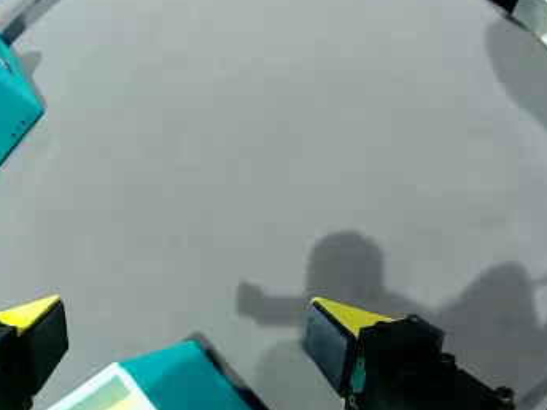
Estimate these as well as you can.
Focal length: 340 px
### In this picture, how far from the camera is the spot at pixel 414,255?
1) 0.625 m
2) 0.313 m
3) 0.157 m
2

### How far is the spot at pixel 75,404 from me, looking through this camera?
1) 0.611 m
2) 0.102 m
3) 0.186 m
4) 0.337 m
3

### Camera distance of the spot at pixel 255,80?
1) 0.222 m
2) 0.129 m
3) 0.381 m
3

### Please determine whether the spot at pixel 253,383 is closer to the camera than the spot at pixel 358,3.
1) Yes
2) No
1

